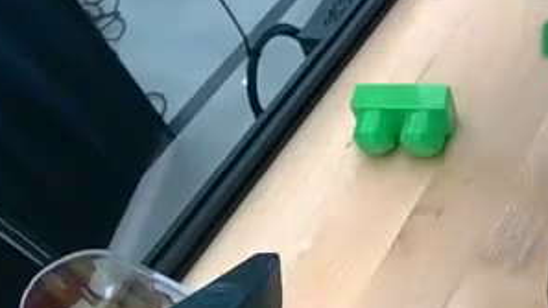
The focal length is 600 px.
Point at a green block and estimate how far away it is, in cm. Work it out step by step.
Pixel: (403, 113)
Edge pixels: (356, 118), (456, 121)
Size in pixels = sqrt((456 - 356)^2 + (121 - 118)^2) = 100 px
Real size ≈ 6.4 cm
Distance = focal length * real size / size in pixels = 600 * 6.4 / 100 = 38.4 cm
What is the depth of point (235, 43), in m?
2.107
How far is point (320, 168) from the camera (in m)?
0.407
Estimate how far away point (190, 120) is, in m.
1.857
